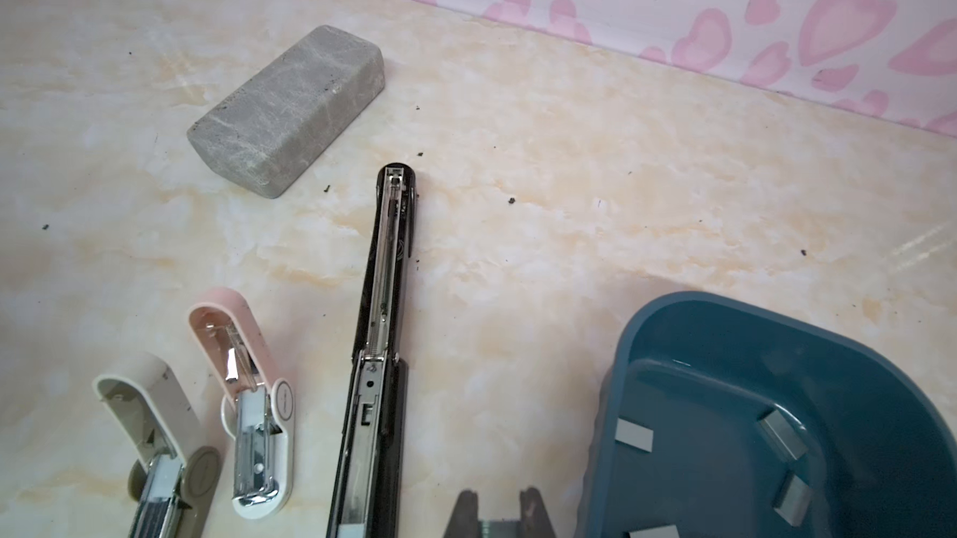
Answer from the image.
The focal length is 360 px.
Q1. Please report the left/right offset of the blue tray at pixel <709, 310> from the gripper. A rough figure will do.
A1. 5 inches right

Q2. How far forward along the tool axis does the blue tray at pixel <709, 310> sit relative to the gripper's fingertips? A rough figure will do.
A2. roughly 4 inches

Q3. Relative to the fingertips, is the small pink stapler at pixel <250, 372> or the long black stapler at pixel <374, 393> nearer?
A3. the long black stapler

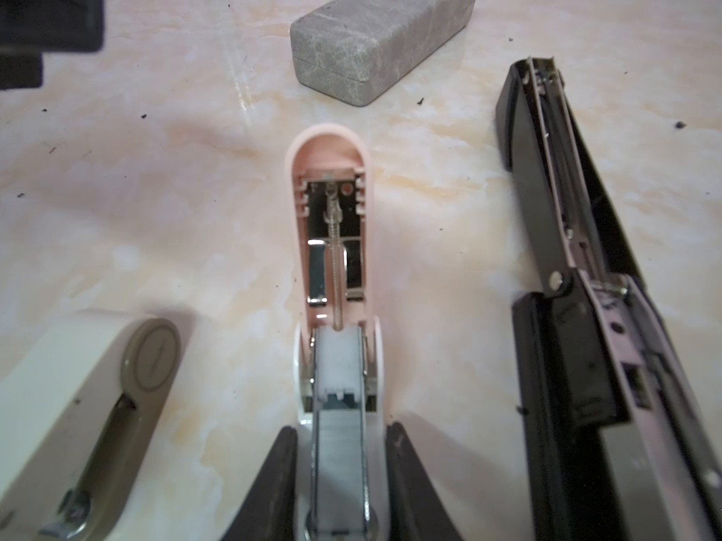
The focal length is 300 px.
Q4. Please report the left/right offset of the long black stapler at pixel <588, 280> from the gripper. A rough figure will do.
A4. 3 inches right

